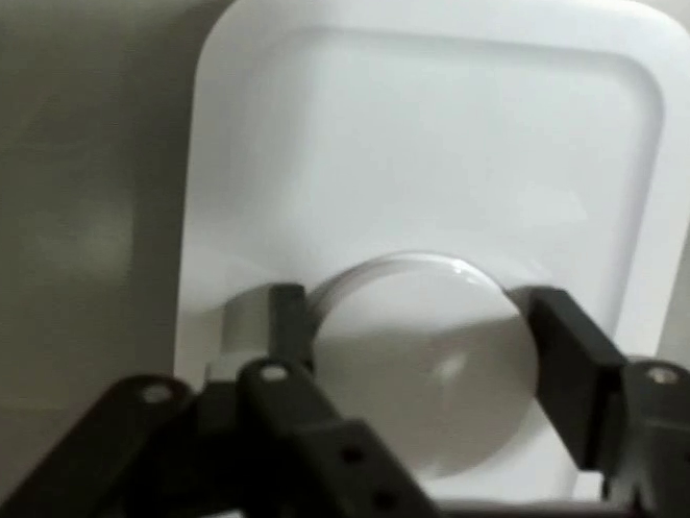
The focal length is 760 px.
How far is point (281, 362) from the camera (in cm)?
12.7
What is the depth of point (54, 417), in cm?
21.4
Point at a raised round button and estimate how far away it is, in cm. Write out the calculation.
Location: (427, 375)
Endpoints: (356, 266), (498, 449)
Apparent size = sqrt((498 - 356)^2 + (449 - 266)^2) = 232 px
Actual size: about 5.4 cm
Distance from the camera = focal length * actual size / apparent size = 760 * 5.4 / 232 = 17.7 cm
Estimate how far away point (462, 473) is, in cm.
18.9
